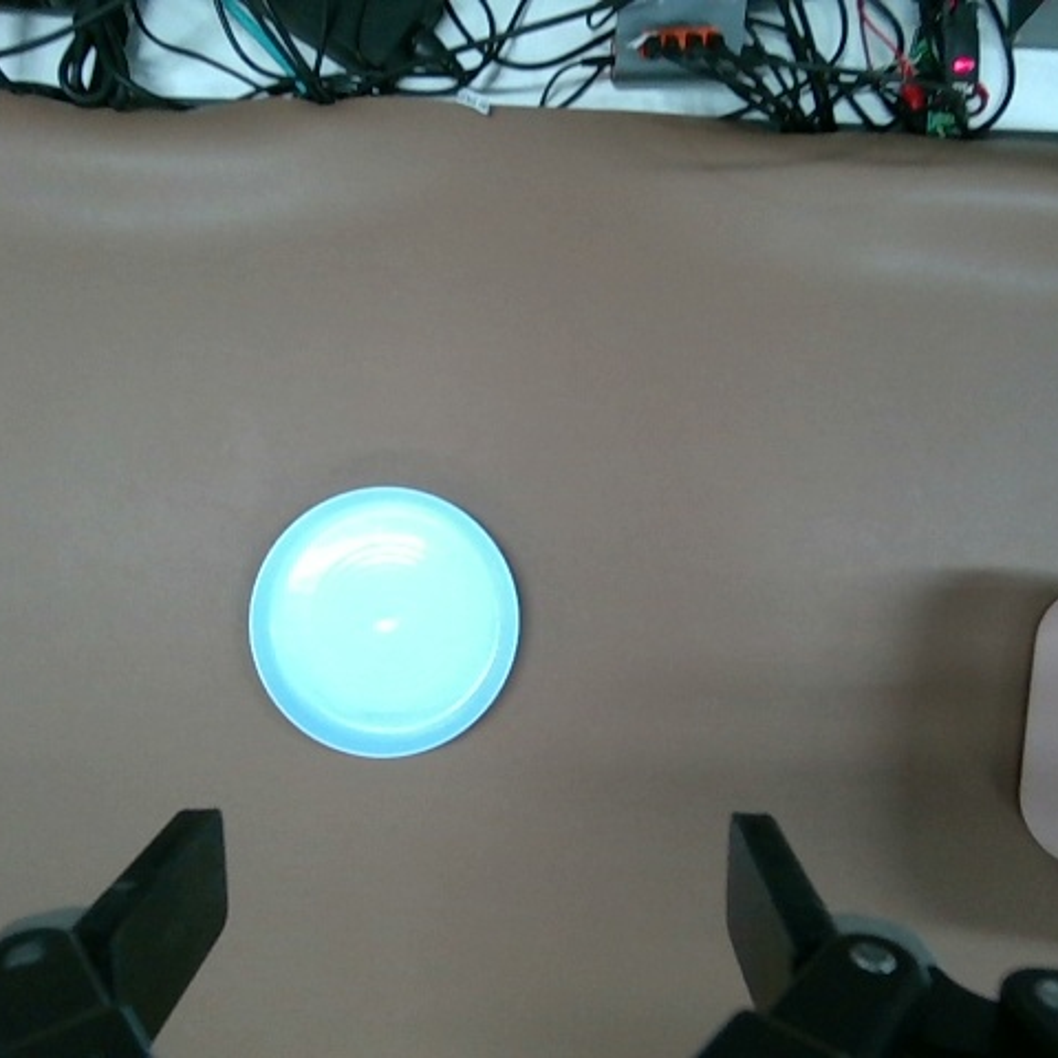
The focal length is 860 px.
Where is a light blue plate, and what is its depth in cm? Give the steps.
Position in the image: (382, 611)
Edges: (250, 622), (519, 622)
Apparent size = 519 - 250 = 269 px
Real size ≈ 18.5 cm
Depth = focal length · real size / apparent size = 860 · 18.5 / 269 = 59.1 cm
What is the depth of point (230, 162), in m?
0.628
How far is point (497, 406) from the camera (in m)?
0.619
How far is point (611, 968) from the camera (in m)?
0.592
